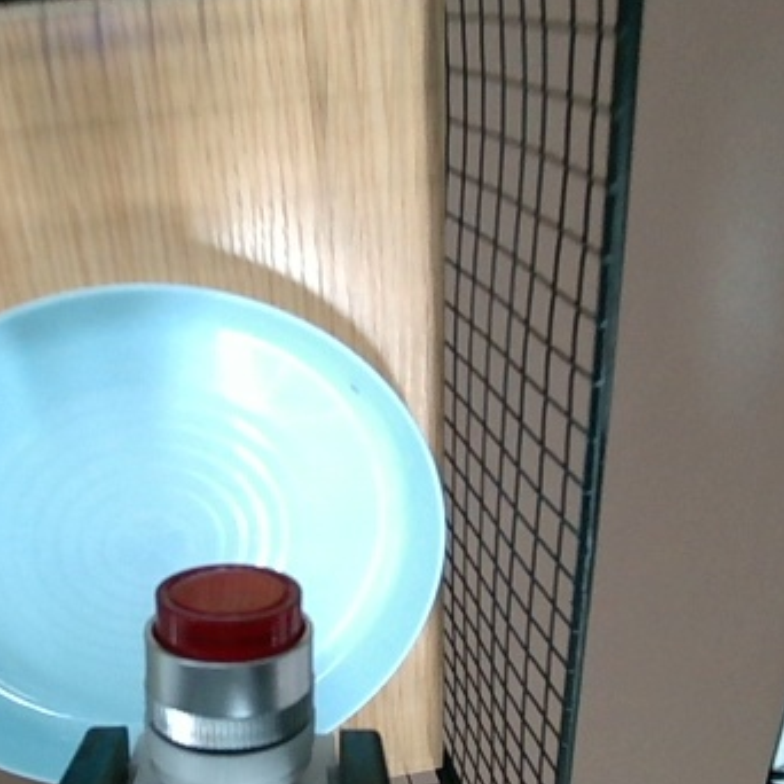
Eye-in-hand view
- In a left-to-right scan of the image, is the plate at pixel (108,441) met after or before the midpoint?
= before
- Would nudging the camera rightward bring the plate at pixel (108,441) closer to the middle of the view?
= no
